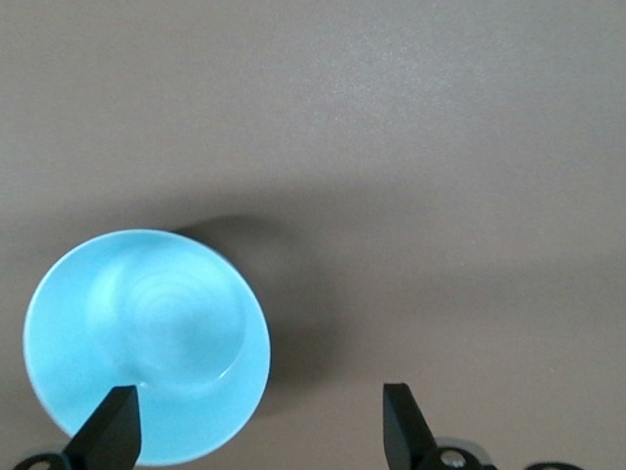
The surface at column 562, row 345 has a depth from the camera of two hundred eighty-eight millimetres.
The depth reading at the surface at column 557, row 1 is two hundred fifty-four millimetres.
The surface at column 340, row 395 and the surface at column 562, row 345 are one hundred twenty-eight millimetres apart.
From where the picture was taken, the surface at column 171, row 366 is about two hundred eighty-six millimetres away.
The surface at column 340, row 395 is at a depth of two hundred ninety-four millimetres.
